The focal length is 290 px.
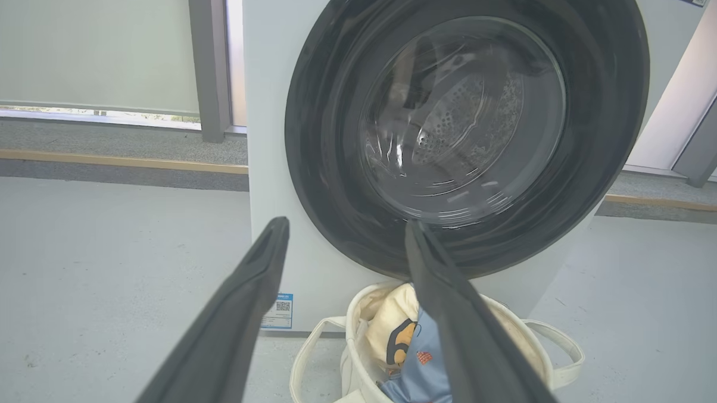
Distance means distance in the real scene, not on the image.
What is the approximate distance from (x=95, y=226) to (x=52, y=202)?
0.264 metres

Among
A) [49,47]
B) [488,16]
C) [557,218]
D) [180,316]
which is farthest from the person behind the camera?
[49,47]

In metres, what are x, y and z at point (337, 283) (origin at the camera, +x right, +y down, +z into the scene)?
(-0.041, 0.157, 0.569)

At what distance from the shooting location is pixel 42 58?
3.645 feet

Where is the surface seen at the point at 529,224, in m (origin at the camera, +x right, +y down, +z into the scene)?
(0.284, 0.038, 0.490)

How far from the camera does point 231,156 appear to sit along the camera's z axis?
1231mm

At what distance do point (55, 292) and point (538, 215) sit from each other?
3.521 ft

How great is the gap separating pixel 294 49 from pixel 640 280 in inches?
53.50

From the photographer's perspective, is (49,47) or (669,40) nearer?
(669,40)

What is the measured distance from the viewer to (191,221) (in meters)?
1.003

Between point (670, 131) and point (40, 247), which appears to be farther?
point (670, 131)

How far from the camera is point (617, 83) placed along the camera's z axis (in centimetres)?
37.4

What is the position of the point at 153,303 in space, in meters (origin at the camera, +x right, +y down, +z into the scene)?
(-0.494, 0.248, 0.694)

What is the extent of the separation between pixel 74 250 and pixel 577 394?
1337 millimetres

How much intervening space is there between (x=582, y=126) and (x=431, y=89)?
225 millimetres

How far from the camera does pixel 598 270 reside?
1.046m

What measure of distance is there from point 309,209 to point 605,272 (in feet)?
3.794

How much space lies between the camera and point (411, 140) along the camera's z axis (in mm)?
460

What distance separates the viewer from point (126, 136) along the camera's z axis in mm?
1251

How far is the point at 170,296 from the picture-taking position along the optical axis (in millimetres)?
722

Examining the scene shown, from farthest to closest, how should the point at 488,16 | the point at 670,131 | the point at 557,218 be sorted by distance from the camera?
the point at 670,131
the point at 557,218
the point at 488,16

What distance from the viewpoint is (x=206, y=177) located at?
1.199 m

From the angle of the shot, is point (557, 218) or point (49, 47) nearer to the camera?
point (557, 218)
